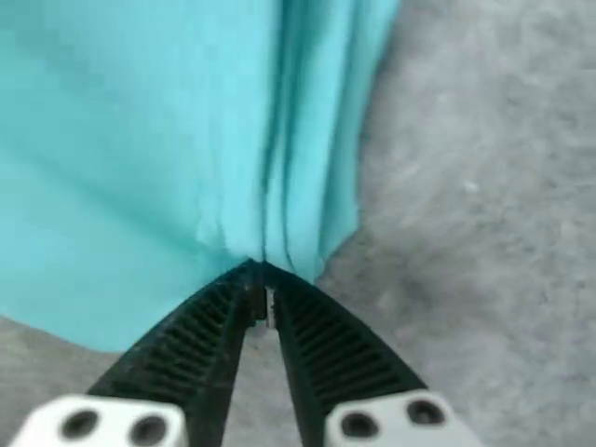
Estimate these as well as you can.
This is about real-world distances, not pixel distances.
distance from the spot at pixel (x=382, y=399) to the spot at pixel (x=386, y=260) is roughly five centimetres
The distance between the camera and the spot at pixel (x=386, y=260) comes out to twelve centimetres.
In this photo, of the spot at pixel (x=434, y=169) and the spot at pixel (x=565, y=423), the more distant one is the spot at pixel (x=565, y=423).
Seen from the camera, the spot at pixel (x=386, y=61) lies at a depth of ten centimetres.
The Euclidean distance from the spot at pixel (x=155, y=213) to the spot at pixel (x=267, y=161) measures four centimetres.
